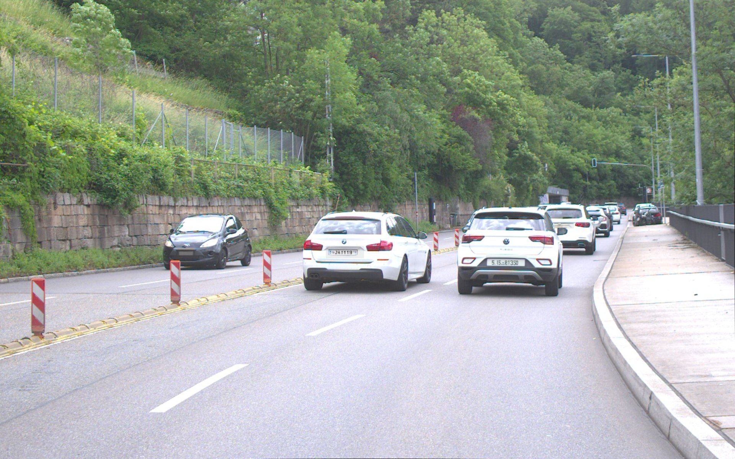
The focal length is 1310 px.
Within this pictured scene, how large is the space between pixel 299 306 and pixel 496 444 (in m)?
11.9

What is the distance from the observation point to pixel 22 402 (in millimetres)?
10368

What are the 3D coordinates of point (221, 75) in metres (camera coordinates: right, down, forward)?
(-7.63, -7.89, 69.85)

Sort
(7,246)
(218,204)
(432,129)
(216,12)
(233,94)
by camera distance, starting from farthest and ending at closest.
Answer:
(432,129)
(216,12)
(233,94)
(218,204)
(7,246)

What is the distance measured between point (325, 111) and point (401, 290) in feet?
134

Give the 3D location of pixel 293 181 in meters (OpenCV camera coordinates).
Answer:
(-2.89, -1.76, 52.89)

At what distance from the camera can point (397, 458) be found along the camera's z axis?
8.13 m

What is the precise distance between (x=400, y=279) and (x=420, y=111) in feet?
174

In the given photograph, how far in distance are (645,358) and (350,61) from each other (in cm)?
5378

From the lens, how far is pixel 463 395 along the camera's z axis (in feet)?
35.3

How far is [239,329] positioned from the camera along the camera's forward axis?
1669 cm

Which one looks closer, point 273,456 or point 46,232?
point 273,456

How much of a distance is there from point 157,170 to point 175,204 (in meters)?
2.67

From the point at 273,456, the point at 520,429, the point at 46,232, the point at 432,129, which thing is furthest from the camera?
the point at 432,129

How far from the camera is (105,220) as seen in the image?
33.9 meters

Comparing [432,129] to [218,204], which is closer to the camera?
[218,204]

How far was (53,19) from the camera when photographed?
56971mm

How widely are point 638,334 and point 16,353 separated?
6.58 m

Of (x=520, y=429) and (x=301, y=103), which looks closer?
(x=520, y=429)

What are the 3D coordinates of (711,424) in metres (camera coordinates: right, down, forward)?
(2.21, 1.27, 8.36)

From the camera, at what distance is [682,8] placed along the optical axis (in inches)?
1877

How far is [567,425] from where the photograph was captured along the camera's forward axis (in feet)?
30.5

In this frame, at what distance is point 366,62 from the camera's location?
76787mm
